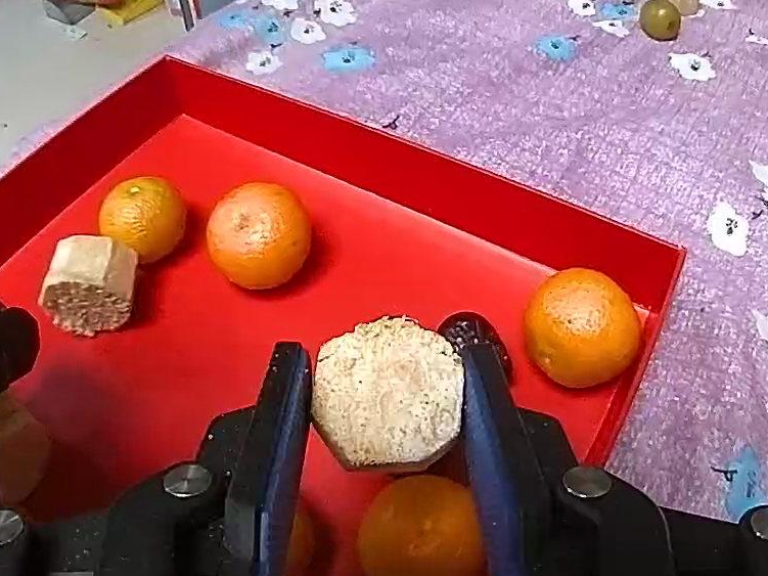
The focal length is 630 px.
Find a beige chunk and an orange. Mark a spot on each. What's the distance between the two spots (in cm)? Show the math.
Beige chunk: pixel (88, 283), depth ≈ 18.5 cm
Orange: pixel (582, 329), depth ≈ 16.6 cm
Gap in the image plane ≈ 15.0 cm
Depth gap = 18.5 - 16.6 = 1.9 cm
Total distance = sqrt(gap in the image plane^2 + depth gap^2) = sqrt(15.0^2 + 1.9^2) = 15.1 cm
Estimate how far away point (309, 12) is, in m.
0.347
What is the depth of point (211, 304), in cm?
21.2
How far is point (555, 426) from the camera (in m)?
0.094
